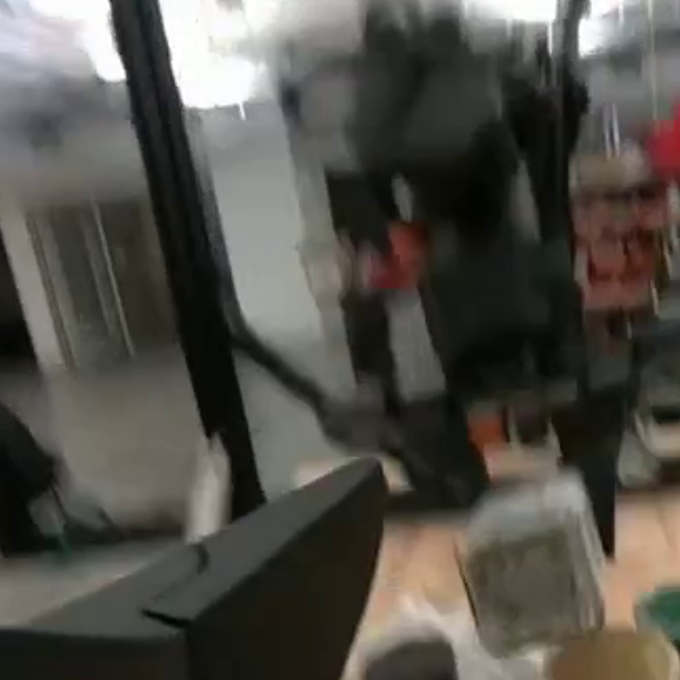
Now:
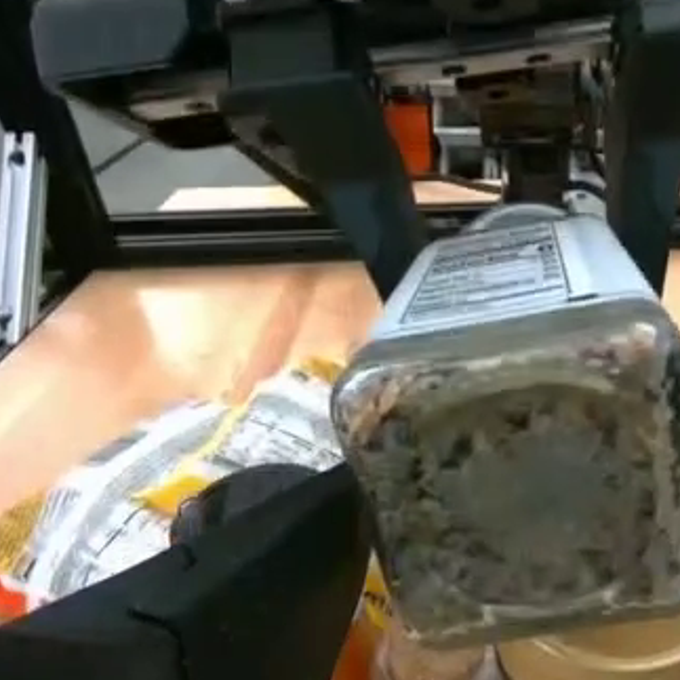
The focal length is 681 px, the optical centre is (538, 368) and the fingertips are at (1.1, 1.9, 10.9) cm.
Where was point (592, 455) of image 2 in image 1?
[549, 564]
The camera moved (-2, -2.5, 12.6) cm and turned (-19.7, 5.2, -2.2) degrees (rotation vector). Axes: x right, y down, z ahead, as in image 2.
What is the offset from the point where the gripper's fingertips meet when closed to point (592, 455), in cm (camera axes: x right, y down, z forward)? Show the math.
Same point in image 1: (549, 564)
Lens distortion: small
Without the rotation = (549, 564) rotated by (19.7, -5.2, 2.2) degrees = (484, 324)
Shift in y = 324 - 455 = -131 px
Pixels from centre = 324 - 368 = -44 px
Depth = (focal length * move down - pixels from centre * move ahead) / shift = (681 * (-2.5) - (-44) * 12.6) / (-131) = (-1702.5 - (-554.4)) / (-131) = -1148.1 / (-131) = 8.8 cm
Right of the camera = (x - centre x) * depth / focal length = (592 - 538) * 8.8 / 681 = 0.7 cm
Down from the camera = (y - centre y) * depth / focal length = (455 - 368) * 8.8 / 681 = 1.1 cm
From the fingertips = (right, down, depth) - fingertips = (0.7, 1.1, 8.8) - (1.1, 1.9, 10.9) = (-0.4, -0.8, -2.1) cm
Is that point where the fingertips would close? maybe
